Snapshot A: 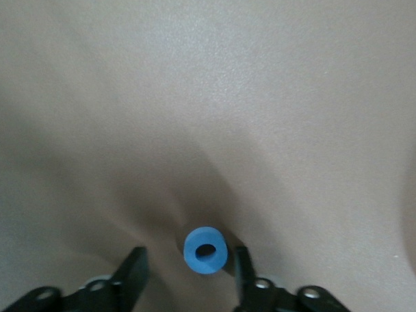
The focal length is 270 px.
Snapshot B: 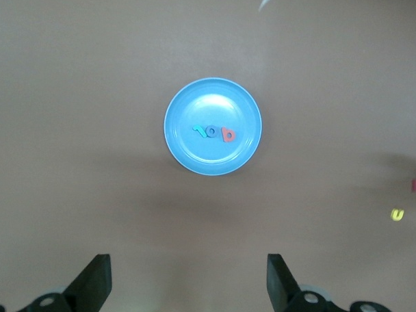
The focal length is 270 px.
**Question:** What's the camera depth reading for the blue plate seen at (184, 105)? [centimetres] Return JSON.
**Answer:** {"result_cm": 54.4}

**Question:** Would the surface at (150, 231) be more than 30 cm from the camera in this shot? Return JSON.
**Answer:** {"result": true}

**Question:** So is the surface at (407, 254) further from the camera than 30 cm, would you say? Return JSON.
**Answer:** {"result": true}

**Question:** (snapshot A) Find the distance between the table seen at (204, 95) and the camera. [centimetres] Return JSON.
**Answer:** {"result_cm": 14.0}

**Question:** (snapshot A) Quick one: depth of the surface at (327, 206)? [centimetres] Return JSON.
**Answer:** {"result_cm": 14.9}

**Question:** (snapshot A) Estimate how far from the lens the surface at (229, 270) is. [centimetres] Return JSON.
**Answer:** {"result_cm": 15.2}

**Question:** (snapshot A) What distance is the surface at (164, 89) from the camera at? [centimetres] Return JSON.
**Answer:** {"result_cm": 13.9}

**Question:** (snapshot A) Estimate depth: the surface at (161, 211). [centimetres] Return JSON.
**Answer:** {"result_cm": 14.7}

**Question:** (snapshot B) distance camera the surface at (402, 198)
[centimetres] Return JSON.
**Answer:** {"result_cm": 60.9}

